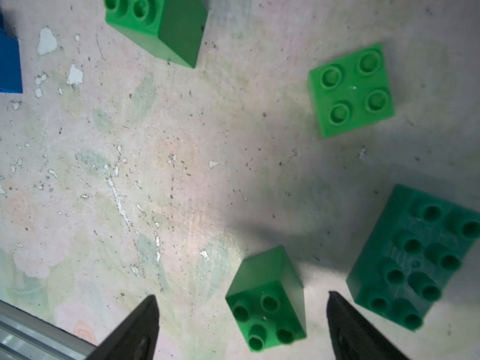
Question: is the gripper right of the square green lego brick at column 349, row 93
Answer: No

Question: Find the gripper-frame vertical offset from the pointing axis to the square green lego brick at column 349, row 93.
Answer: Up: 8.2 centimetres

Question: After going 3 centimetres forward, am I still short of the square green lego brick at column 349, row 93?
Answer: Yes

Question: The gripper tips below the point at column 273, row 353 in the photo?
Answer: No

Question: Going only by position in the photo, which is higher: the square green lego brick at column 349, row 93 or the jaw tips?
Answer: The square green lego brick at column 349, row 93

